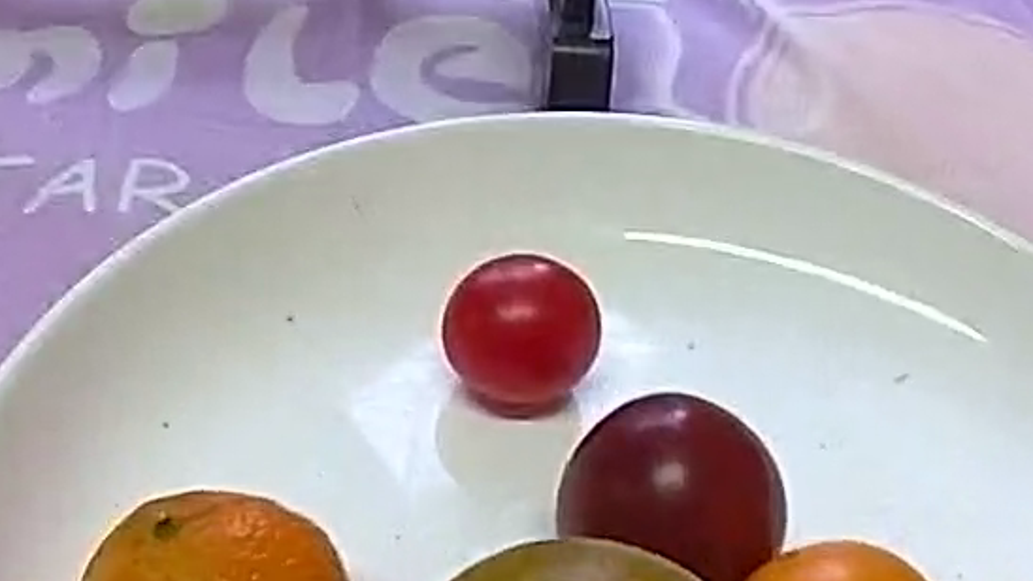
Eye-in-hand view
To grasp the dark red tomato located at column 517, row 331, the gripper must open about 29 millimetres.
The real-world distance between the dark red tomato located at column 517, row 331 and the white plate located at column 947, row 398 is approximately 98 millimetres.
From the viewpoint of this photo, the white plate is 248 millimetres away.
